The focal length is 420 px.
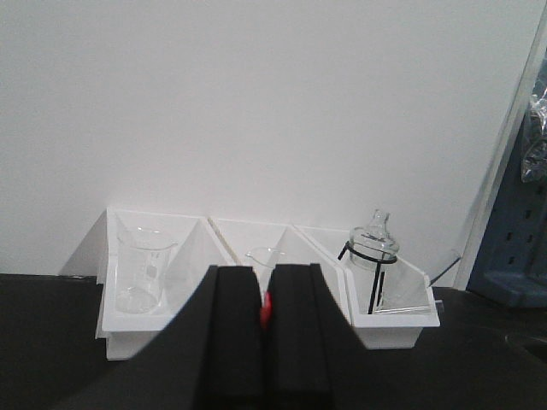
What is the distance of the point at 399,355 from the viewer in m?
0.628

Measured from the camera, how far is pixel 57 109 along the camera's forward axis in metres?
0.578

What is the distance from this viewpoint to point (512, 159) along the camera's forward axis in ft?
2.914

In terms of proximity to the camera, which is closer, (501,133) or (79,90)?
(79,90)

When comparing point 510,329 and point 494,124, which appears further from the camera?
point 494,124

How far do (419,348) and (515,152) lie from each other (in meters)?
0.482

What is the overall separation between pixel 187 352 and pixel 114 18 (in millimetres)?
589

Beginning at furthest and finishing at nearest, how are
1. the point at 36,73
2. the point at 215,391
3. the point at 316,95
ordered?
the point at 316,95, the point at 36,73, the point at 215,391

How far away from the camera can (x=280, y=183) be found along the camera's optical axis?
73.4 centimetres

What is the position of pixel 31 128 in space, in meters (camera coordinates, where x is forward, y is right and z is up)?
(0.572, -0.315, 0.079)

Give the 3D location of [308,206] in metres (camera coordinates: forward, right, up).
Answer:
(0.768, 0.081, -0.036)

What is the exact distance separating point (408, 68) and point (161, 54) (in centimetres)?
43.6

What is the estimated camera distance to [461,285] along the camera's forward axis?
0.953 metres

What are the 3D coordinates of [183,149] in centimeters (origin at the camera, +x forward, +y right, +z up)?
(65.5, -12.6, 5.7)

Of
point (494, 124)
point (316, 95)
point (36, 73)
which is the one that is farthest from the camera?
point (494, 124)

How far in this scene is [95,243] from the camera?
64.4cm

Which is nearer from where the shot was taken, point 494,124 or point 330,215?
point 330,215

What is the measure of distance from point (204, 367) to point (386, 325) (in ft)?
1.881

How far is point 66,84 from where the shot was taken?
1.882 feet

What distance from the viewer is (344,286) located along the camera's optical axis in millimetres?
589

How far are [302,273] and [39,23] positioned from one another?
575 mm

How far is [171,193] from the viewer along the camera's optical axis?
66.7 cm

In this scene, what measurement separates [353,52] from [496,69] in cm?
32.7
